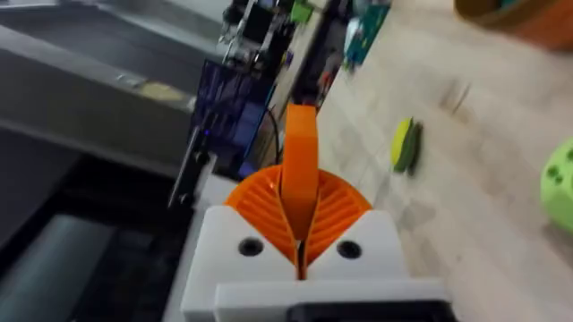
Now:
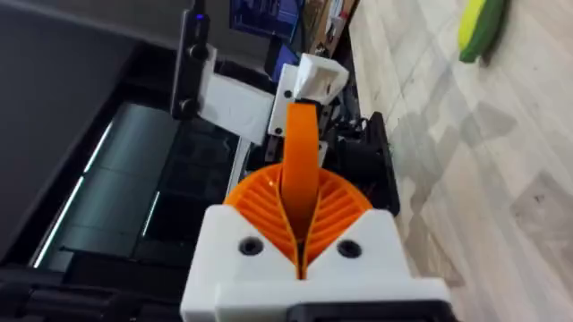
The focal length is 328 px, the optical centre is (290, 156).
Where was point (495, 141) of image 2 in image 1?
[426, 225]
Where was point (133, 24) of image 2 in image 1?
[82, 137]
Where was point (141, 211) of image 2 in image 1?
out of view
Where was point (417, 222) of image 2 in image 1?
hidden
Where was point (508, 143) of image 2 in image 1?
[434, 225]
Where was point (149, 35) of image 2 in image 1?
[97, 148]
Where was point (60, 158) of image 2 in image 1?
out of view
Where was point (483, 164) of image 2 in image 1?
[420, 243]
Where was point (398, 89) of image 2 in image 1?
hidden
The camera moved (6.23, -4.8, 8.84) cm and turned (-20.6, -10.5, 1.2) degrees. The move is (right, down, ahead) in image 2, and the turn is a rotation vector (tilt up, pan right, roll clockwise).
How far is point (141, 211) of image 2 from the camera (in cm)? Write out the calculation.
In image 1: out of view, so can't triangulate
Estimated depth ≈ 327.3 cm
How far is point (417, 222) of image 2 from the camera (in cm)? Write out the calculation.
In image 1: hidden, so can't triangulate
Estimated depth ≈ 38.2 cm
